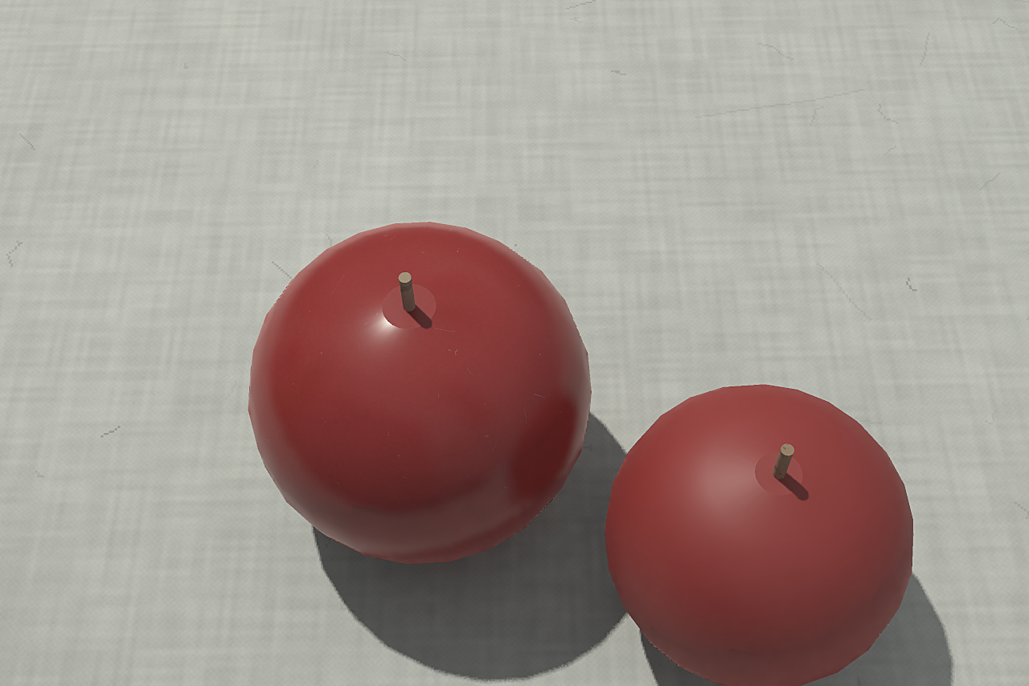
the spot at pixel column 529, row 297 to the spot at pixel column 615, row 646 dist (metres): 0.084
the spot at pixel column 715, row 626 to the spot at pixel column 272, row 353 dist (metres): 0.105
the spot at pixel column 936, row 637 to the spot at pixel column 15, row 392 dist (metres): 0.232
